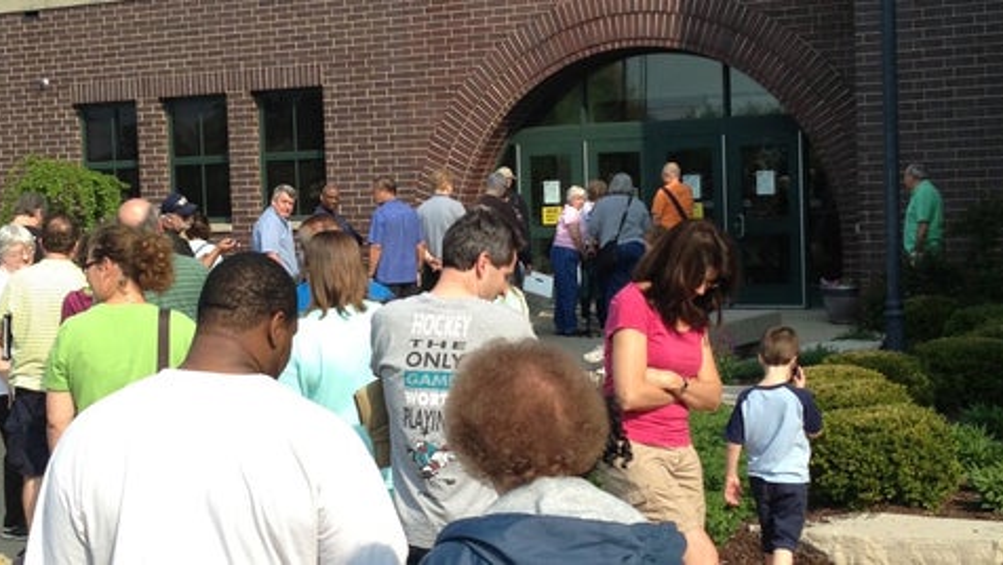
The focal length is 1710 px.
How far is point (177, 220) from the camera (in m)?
10.383
